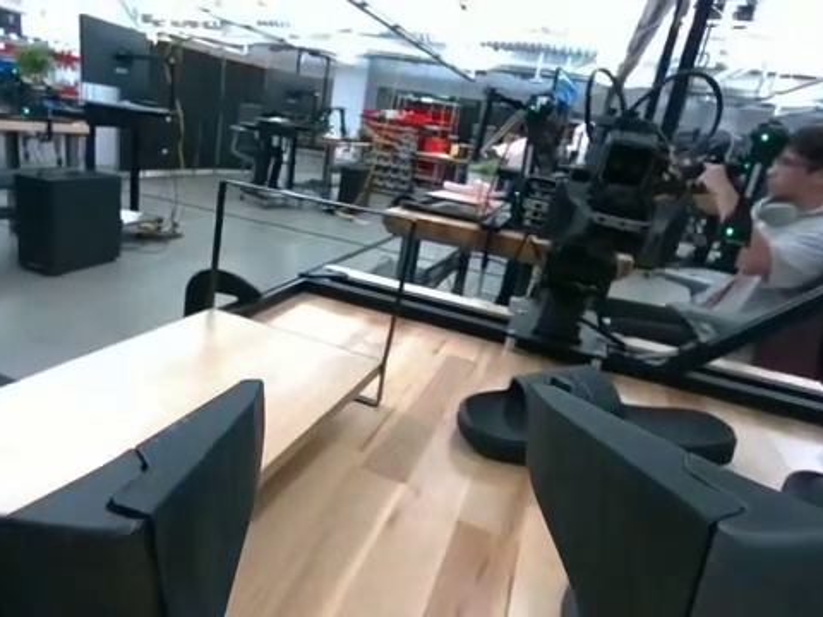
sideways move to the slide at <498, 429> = right by 4.6 in
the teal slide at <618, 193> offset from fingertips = not in frame
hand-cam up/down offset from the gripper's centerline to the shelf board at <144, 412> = down by 5.9 in
